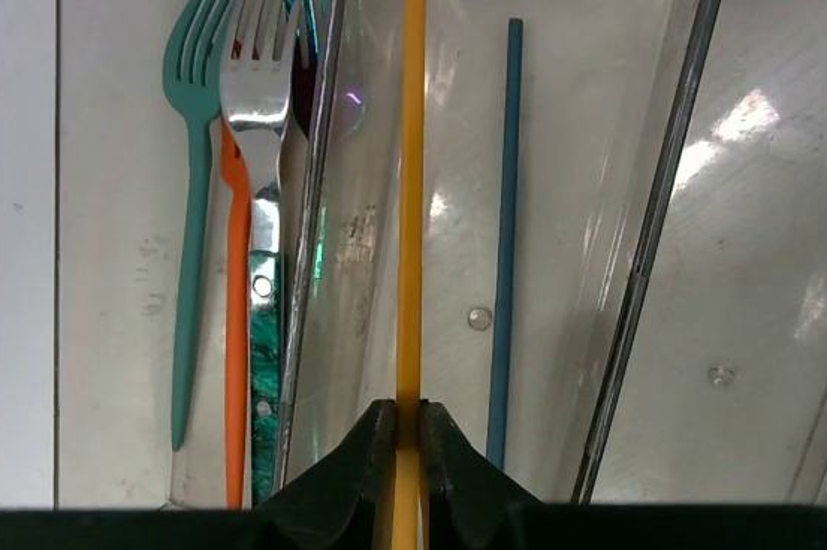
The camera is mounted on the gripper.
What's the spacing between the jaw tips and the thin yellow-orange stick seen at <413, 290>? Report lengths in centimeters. About 3.1cm straight-line.
